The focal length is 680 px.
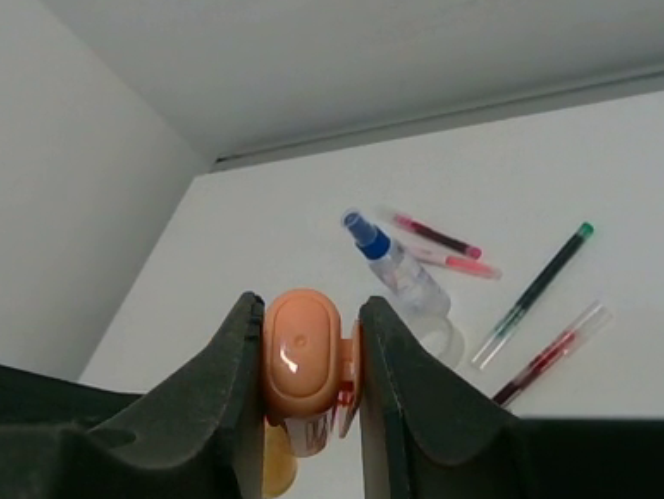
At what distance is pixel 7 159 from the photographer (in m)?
0.871

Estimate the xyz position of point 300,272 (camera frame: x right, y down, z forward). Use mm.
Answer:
(-33, 23, 708)

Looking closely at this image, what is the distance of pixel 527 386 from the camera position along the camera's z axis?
18.89 inches

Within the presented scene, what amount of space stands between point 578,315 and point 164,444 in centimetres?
45.2

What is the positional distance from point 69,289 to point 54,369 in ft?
0.352

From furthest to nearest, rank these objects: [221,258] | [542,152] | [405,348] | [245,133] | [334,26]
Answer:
[245,133] → [221,258] → [334,26] → [542,152] → [405,348]

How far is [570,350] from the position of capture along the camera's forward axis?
0.477 meters

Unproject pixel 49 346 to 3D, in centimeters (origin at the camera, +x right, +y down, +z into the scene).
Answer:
(-38.0, 12.9, 91.0)

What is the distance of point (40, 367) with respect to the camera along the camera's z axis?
0.901 meters

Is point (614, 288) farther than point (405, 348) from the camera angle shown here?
Yes

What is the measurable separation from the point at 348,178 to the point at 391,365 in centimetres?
66.0

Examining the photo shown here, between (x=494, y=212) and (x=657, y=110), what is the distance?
157 mm

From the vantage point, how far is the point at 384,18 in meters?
0.708

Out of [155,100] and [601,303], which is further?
[155,100]

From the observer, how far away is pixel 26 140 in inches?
35.08

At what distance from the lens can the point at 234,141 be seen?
1025mm

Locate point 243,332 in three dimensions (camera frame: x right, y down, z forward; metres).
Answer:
(-0.015, 0.014, 0.119)

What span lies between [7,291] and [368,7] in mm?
578

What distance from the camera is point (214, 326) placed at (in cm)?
74.1

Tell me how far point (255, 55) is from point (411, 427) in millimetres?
812

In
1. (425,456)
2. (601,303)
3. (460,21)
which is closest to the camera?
(425,456)

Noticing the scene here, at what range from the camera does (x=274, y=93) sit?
89.0cm
